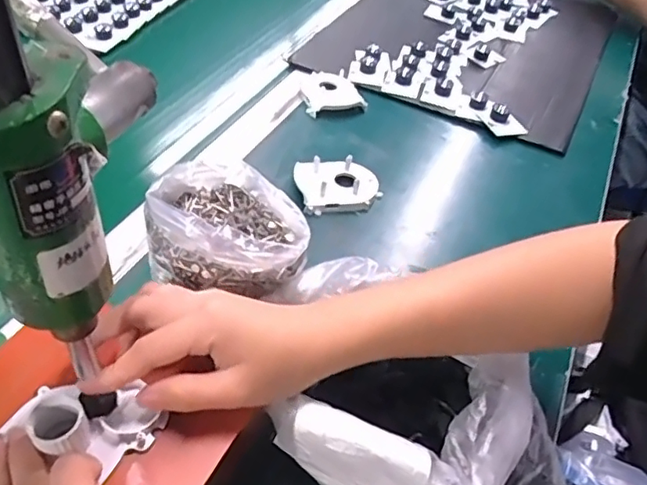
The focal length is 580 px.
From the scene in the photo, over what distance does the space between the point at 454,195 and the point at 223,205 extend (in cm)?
26.9

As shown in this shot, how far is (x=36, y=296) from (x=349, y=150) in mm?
440

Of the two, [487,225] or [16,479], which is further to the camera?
[487,225]

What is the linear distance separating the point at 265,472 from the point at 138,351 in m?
0.13

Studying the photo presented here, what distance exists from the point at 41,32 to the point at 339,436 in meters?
0.25

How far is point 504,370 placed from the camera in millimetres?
381

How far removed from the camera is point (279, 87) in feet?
2.31

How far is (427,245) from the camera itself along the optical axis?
1.781 feet

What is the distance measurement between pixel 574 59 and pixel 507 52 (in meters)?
0.11

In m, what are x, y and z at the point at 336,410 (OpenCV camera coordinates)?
(0.007, 0.096, 0.331)

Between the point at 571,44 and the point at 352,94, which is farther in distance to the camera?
the point at 571,44

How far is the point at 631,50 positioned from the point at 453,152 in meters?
0.38

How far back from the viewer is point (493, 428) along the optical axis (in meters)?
0.34

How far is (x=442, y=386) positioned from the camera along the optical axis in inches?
15.20

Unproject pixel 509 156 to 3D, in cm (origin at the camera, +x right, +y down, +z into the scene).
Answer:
(20.5, -9.6, 64.9)

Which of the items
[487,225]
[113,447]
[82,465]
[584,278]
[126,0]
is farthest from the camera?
[126,0]

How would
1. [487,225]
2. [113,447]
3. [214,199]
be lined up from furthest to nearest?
[487,225] > [214,199] > [113,447]

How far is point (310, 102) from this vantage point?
67.2 centimetres

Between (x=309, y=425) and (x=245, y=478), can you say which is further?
(x=245, y=478)

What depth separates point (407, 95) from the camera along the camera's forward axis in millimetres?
697

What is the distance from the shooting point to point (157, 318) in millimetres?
316

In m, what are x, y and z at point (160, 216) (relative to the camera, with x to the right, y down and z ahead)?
(-0.105, -0.017, 0.369)

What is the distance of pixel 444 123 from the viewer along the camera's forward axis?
2.195 ft
